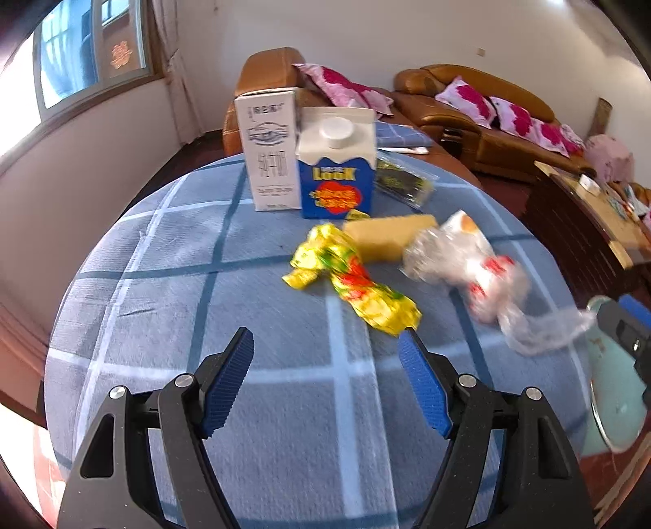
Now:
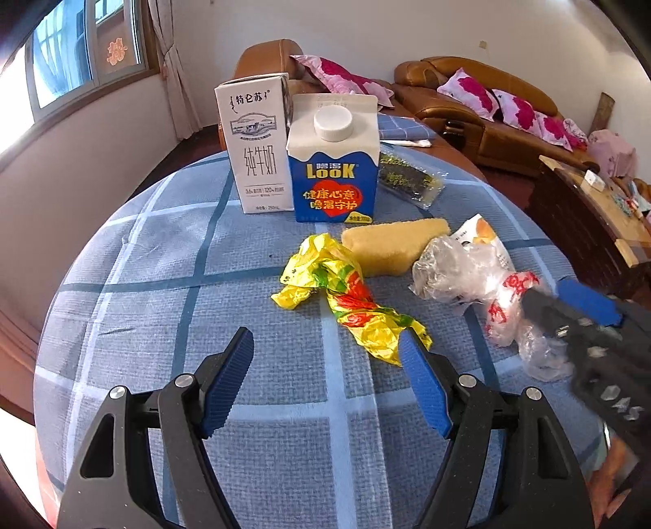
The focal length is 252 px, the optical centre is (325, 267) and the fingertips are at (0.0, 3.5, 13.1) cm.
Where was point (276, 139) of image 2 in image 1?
[287, 146]
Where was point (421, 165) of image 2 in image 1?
[414, 170]
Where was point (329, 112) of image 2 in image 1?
[333, 123]
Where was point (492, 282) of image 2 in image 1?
[473, 266]
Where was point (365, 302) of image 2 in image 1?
[363, 280]
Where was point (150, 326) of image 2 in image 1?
[171, 306]
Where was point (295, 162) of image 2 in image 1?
[304, 166]
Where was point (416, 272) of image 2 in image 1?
[406, 257]
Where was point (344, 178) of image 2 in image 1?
[345, 180]
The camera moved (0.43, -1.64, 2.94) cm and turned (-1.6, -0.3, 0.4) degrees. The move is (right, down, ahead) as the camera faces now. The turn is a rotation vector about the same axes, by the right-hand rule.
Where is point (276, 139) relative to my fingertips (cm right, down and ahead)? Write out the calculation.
Same point in image 1: (287, 146)
Lens distortion: too large to triangulate
Estimated depth ≈ 17.9 cm
Right of the camera ≈ -3.9 cm
Down from the camera ≈ -10.2 cm
From the fingertips = (right, down, depth) - fingertips = (-3.9, -10.2, 17.9) - (0.0, 3.5, 13.1) = (-3.9, -13.7, 4.8) cm
If I closed now, would that point be between the fingertips? no
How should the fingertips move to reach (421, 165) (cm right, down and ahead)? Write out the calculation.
Same point in image 1: (414, 170)
Lens distortion: too large to triangulate
Estimated depth ≈ 24.8 cm
Right of the camera ≈ 10.5 cm
Down from the camera ≈ -11.2 cm
From the fingertips = (right, down, depth) - fingertips = (10.5, -11.2, 24.8) - (0.0, 3.5, 13.1) = (10.5, -14.7, 11.7) cm
If I closed now, would that point be between the fingertips? no
